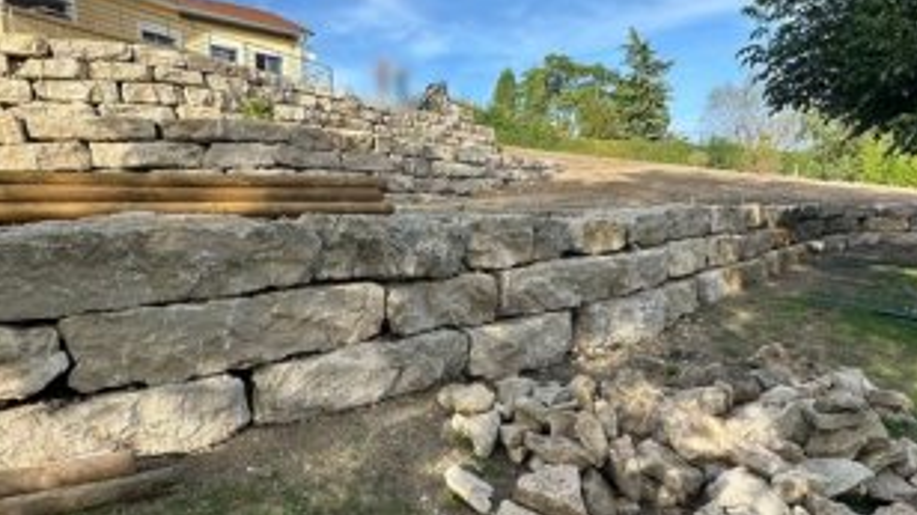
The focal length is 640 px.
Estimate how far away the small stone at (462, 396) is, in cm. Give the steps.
Edges: (437, 401), (496, 396)
Real size ~ 27.9 cm
Size in the image = sqrt((496 - 437)**2 + (401 - 396)**2) = 59 px
Depth = focal length * real size / size in the image = 640 * 27.9 / 59 = 302.6 cm
